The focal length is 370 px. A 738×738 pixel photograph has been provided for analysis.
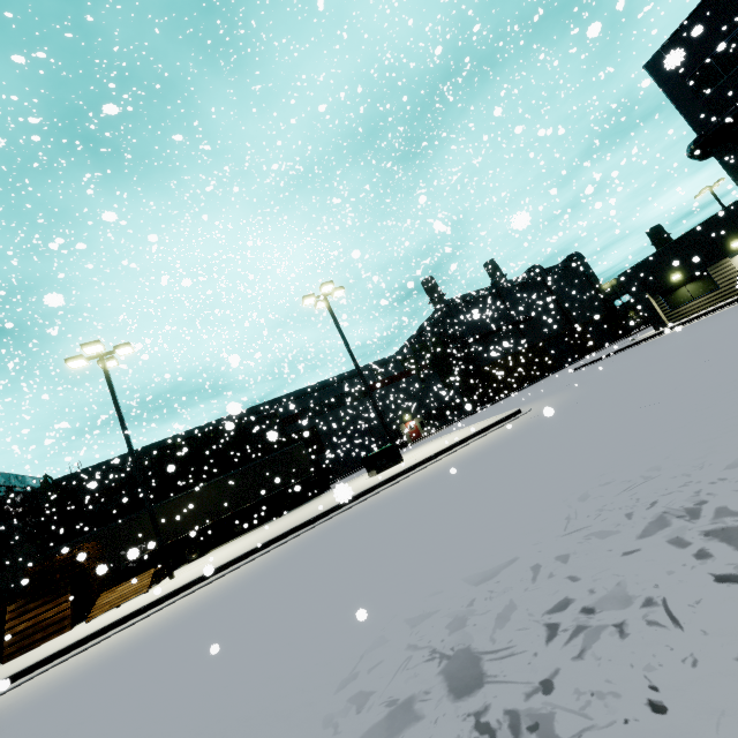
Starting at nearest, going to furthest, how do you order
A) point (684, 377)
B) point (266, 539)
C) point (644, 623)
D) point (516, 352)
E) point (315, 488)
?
point (644, 623), point (684, 377), point (266, 539), point (315, 488), point (516, 352)

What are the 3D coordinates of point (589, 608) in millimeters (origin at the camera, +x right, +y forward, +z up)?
(1292, 2158, -1399)

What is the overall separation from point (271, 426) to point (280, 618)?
28.6m

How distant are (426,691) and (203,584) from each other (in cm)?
1040

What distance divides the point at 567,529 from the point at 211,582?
34.2 ft

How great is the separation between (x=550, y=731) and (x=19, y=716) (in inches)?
341

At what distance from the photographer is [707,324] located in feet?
54.3

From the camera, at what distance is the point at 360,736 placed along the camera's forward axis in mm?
2012

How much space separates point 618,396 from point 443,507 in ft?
19.0

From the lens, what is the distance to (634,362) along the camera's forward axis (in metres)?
15.1

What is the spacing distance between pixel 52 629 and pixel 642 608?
18.5 meters

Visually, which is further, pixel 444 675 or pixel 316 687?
pixel 316 687

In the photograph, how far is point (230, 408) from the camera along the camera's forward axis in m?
4.18

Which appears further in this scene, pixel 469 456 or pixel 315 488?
pixel 315 488

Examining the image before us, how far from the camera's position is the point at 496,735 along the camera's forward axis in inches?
64.3

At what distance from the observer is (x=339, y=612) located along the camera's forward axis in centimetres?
388

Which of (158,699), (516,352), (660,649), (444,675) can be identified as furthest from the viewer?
(516,352)

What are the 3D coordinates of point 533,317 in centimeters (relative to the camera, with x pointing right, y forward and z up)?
(2510, 5638, 784)

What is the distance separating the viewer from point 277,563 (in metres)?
8.45

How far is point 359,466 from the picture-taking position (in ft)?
138

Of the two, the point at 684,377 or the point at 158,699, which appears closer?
the point at 158,699

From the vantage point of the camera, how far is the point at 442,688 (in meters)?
2.07

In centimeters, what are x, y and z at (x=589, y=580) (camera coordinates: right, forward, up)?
(144, 240, -138)
